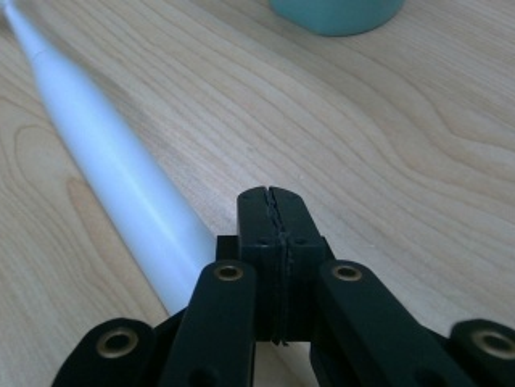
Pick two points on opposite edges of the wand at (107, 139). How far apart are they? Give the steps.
True span ≈ 2.6 cm
Edges: (74, 160), (127, 127)
Span in the image = √((127 − 74)² + (160 − 127)²) = 62 px
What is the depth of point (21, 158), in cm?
15.4
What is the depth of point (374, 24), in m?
0.17
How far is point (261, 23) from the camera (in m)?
0.18
